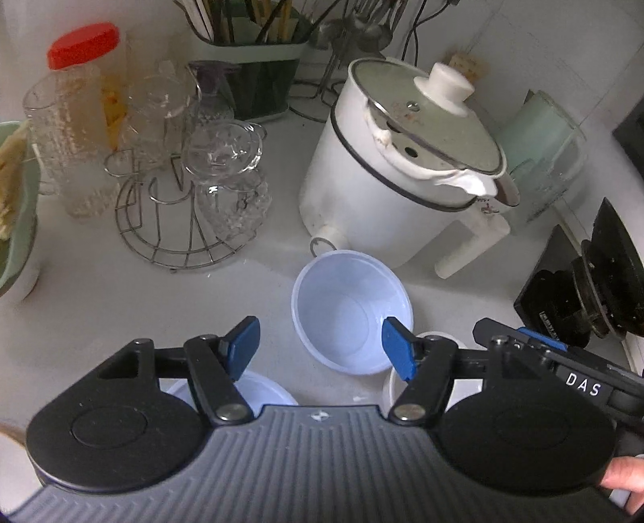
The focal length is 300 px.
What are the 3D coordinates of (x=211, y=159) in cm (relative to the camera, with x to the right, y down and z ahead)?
(-7.9, -6.7, 19.9)

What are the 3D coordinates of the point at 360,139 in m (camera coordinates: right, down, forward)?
(0.030, -0.090, 0.228)

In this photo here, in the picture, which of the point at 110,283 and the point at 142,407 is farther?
the point at 110,283

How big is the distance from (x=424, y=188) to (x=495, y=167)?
77 millimetres

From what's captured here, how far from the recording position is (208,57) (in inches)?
10.79

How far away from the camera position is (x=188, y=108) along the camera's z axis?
22.9 cm

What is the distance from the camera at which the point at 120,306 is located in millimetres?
236

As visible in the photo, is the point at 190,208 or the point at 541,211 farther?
the point at 541,211

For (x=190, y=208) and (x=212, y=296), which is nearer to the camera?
(x=212, y=296)

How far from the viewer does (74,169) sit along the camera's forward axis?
223 mm

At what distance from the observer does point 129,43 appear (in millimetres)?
227

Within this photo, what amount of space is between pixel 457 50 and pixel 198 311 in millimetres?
914

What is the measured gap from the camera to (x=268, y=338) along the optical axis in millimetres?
273

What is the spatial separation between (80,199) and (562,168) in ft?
2.753

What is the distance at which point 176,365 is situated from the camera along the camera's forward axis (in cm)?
8.4

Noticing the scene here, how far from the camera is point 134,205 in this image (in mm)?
286

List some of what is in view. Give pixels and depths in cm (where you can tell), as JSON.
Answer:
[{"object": "pale blue bowl", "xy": [350, 310], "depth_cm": 31.6}, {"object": "white bowl", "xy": [468, 390]}, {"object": "red-lidded jar", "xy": [85, 46]}, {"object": "white electric cooker", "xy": [403, 181], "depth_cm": 22.7}]
